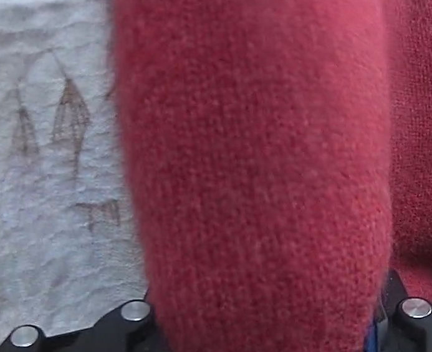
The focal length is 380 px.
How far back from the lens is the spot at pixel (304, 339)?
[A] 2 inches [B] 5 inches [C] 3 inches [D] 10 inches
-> [C] 3 inches
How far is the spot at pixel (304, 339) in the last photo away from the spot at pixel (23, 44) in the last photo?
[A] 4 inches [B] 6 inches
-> [A] 4 inches
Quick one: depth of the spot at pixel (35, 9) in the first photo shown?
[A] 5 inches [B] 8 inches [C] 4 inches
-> [C] 4 inches
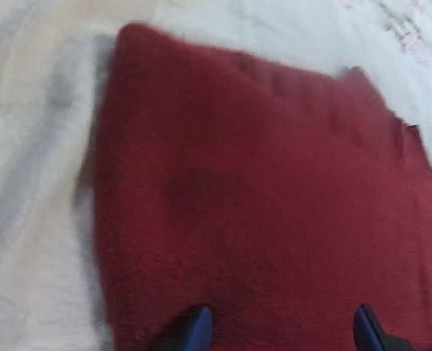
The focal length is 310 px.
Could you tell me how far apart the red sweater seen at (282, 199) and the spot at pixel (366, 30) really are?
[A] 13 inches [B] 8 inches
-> [A] 13 inches
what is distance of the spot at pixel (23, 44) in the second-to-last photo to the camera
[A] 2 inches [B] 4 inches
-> [B] 4 inches
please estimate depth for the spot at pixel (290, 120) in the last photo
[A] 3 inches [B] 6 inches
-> [B] 6 inches
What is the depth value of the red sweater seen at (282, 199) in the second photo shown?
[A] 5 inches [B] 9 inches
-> [A] 5 inches
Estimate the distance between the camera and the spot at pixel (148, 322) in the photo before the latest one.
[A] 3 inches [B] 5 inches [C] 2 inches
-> [A] 3 inches
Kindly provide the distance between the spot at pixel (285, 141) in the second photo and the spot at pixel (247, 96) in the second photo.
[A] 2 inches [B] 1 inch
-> [B] 1 inch
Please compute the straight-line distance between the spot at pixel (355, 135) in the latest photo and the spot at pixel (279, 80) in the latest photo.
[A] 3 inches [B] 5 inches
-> [A] 3 inches
